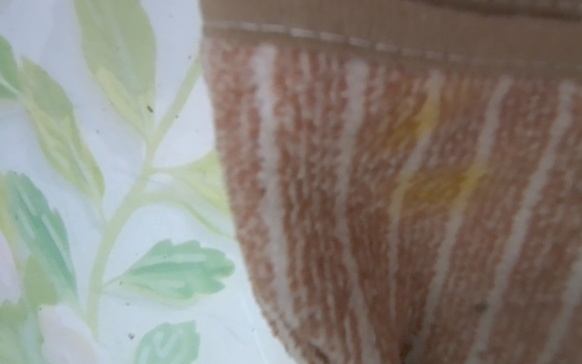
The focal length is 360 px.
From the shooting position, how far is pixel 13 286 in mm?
178

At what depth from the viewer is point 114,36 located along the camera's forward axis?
120 mm

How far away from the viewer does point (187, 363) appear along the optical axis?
0.516ft

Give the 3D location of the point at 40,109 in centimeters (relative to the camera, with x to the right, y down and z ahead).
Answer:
(-8.1, -2.3, 14.1)

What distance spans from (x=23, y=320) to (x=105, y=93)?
4.37 inches

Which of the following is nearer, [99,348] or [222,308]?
[222,308]

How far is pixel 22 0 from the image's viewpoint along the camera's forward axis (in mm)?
129

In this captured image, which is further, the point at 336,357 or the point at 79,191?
the point at 79,191

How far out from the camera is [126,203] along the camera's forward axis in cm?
14.1

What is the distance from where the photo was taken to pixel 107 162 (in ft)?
0.450

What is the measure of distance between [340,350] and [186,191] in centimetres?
7.4

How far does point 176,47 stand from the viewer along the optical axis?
0.372 ft

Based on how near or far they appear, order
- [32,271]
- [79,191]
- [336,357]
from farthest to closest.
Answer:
[32,271]
[79,191]
[336,357]

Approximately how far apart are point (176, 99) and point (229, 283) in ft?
0.198

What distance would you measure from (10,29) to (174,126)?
0.061 metres

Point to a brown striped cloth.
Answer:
(528,201)

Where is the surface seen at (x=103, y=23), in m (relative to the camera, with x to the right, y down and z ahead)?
(-0.054, -0.044, 0.120)

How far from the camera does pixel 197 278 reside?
141mm
